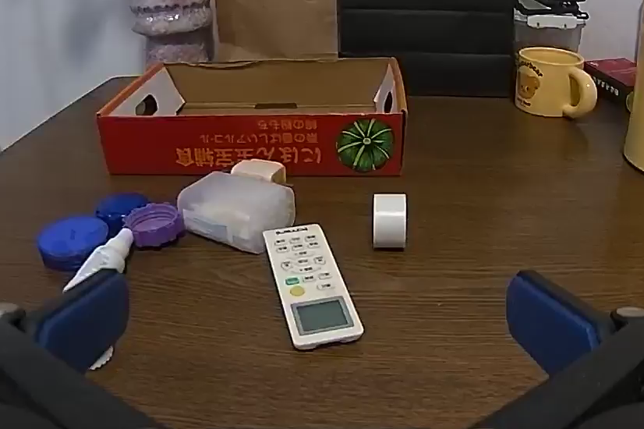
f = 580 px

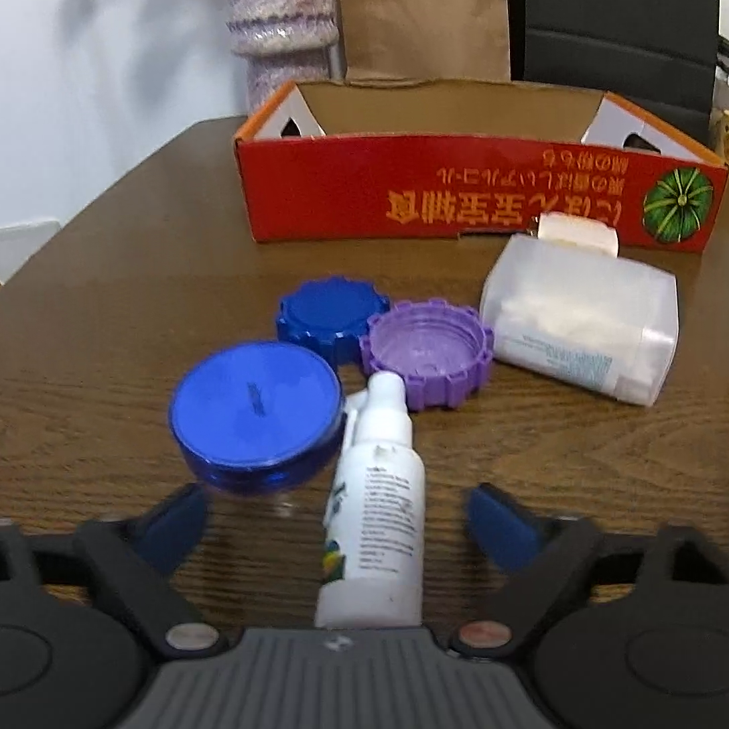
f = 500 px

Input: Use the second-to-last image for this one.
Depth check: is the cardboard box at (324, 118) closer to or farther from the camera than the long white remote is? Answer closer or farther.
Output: farther
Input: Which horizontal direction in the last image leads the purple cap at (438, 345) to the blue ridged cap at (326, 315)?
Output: left
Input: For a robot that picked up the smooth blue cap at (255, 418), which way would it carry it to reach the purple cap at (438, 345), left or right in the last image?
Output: right
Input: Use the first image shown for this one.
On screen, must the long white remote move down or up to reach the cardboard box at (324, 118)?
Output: up
